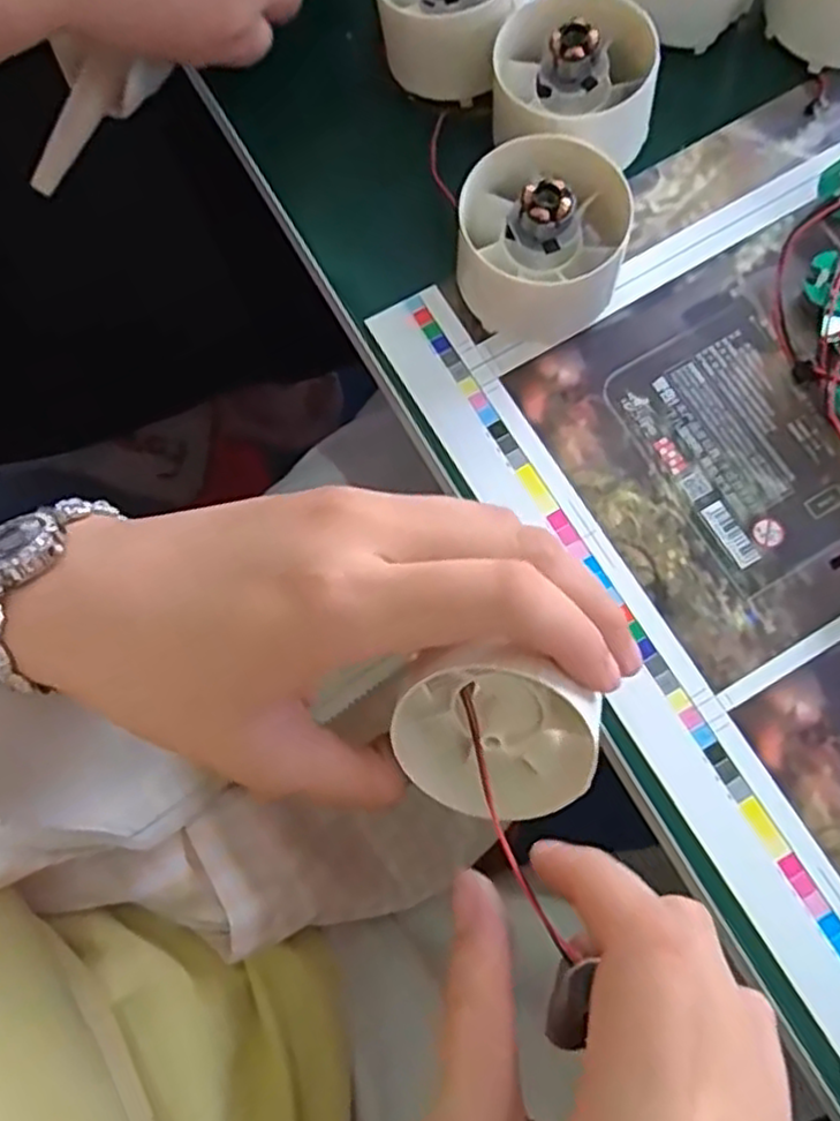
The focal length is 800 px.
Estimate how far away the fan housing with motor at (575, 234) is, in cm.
25.3
